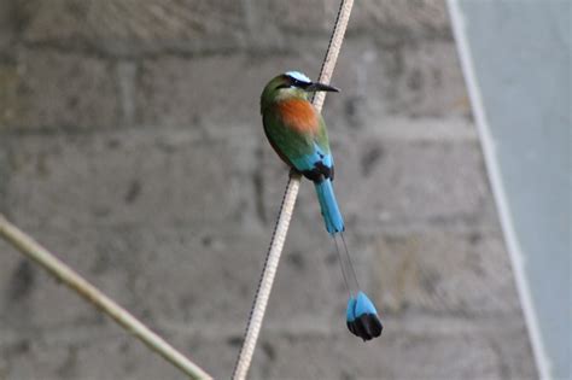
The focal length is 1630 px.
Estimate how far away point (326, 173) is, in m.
1.830
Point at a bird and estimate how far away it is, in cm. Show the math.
Position in the image: (319, 168)
Opposite edges: (280, 74), (369, 339)
Size in the image = sqrt((369 - 280)^2 + (339 - 74)^2) = 280 px
True size: about 33.0 cm
Depth = focal length * true size / size in the image = 1630 * 33.0 / 280 = 192.1 cm
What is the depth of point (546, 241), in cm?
168.6
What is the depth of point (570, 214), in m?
1.724
